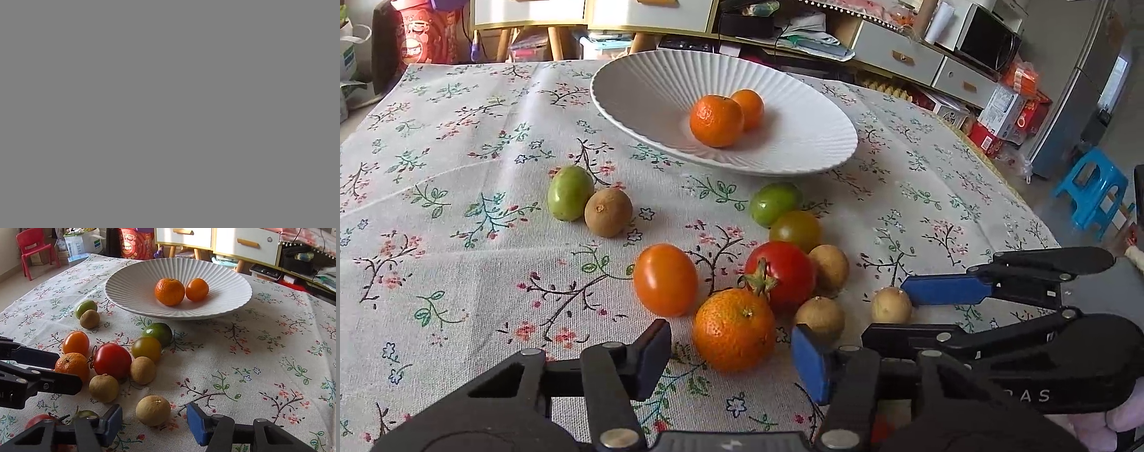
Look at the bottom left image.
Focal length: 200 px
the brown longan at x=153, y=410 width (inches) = 1.1
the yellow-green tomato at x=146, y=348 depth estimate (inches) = 7.7
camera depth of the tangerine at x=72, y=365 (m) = 0.178
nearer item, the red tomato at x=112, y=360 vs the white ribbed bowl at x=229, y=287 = red tomato
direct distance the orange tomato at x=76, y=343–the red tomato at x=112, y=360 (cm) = 5.9
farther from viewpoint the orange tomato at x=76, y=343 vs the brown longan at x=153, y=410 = orange tomato
